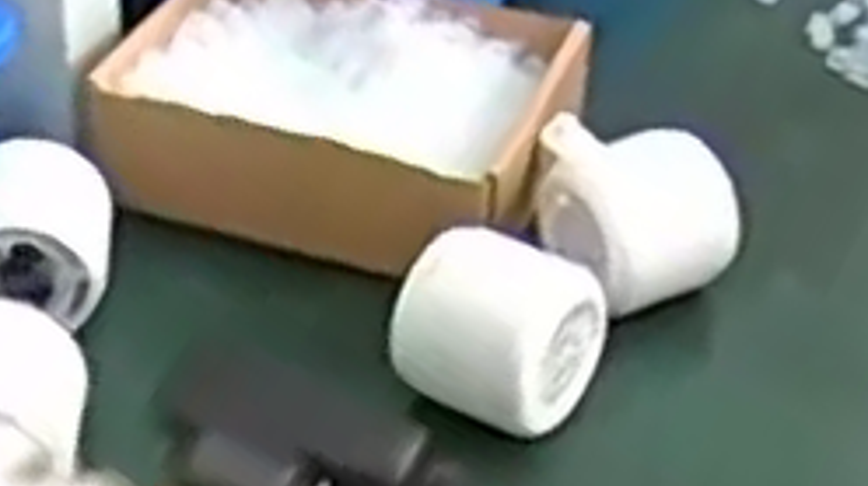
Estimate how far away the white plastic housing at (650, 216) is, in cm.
68.7
